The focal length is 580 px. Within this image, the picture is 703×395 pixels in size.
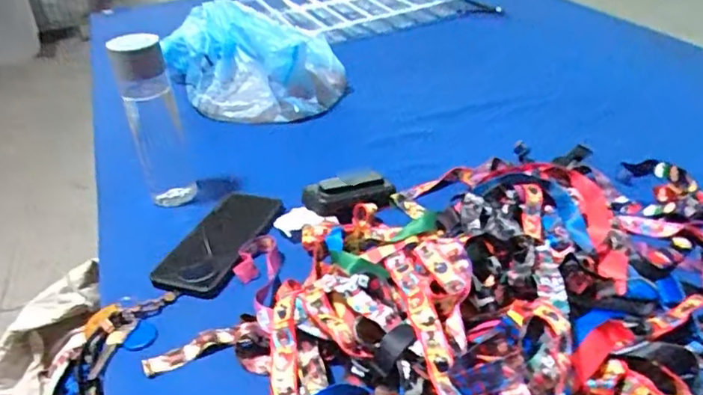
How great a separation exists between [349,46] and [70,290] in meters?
0.718

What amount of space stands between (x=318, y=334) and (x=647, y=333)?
0.869 ft

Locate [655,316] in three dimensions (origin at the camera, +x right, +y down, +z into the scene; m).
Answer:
(0.249, 0.098, 0.474)

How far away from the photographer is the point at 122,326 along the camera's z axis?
0.546 metres

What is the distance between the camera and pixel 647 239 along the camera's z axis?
598 millimetres

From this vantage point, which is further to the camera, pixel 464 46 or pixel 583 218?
pixel 464 46

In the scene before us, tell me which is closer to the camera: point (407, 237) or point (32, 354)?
point (407, 237)

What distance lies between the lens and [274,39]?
878mm

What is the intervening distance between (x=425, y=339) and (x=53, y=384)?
84.8 centimetres

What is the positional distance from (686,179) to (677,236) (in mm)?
106

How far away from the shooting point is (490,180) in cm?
65.3

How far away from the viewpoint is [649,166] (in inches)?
27.49

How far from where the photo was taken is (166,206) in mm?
731

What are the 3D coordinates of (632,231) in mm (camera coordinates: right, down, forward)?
(294, 36, 608)

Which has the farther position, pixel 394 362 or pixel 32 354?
pixel 32 354

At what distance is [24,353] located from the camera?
102.8cm

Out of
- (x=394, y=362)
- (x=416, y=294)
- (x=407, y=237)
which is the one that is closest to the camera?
(x=394, y=362)

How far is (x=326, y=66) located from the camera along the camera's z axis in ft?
3.090

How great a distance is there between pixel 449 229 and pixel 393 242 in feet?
0.199

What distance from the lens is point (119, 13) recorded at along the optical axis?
1742 mm

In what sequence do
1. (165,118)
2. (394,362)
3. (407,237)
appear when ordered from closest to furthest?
(394,362), (407,237), (165,118)

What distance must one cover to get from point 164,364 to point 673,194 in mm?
557

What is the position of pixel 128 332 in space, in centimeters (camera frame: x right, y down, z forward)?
(-20.8, 12.6, 54.0)
